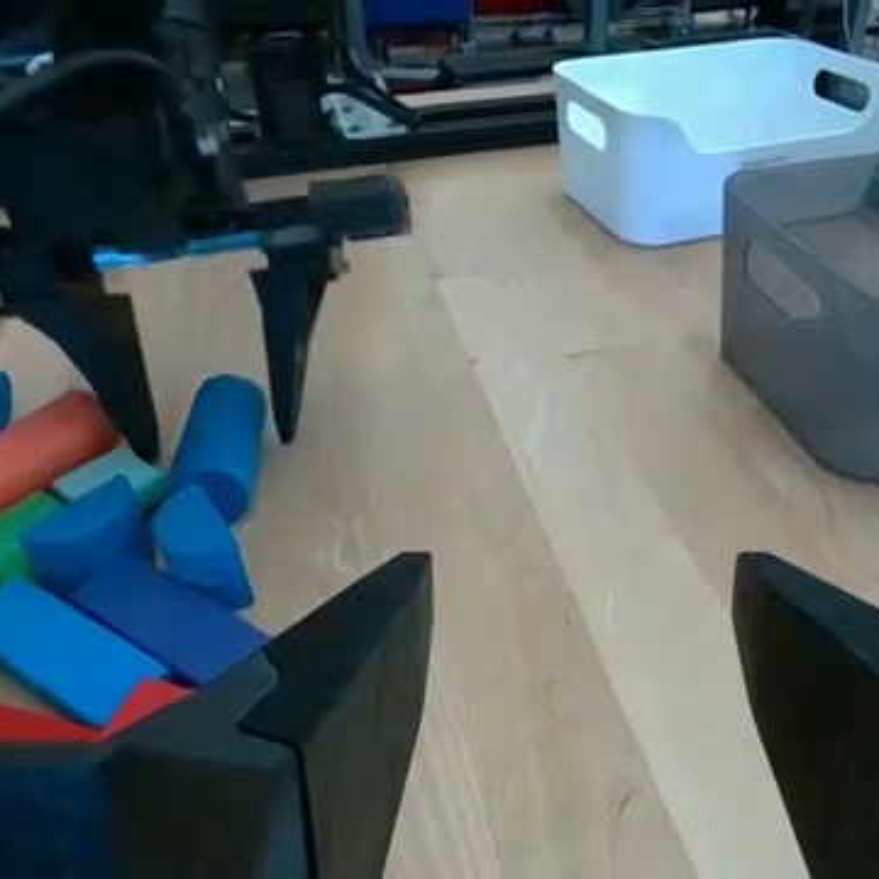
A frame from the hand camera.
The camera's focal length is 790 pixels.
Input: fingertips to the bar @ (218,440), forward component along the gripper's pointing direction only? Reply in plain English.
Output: Along the tool axis, the bar @ (218,440) sits beyond the tool tip by 0.187 m.
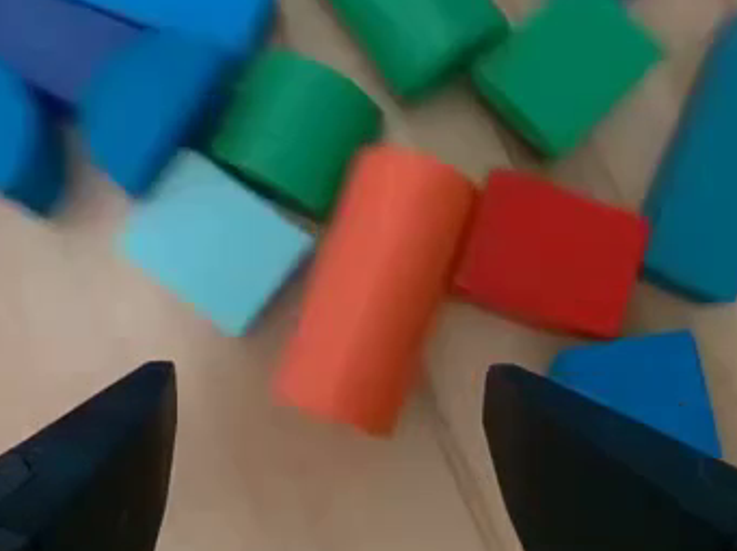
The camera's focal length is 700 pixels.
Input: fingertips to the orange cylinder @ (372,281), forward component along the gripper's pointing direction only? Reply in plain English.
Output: Along the tool axis, the orange cylinder @ (372,281) sits beyond the tool tip by 0.044 m.
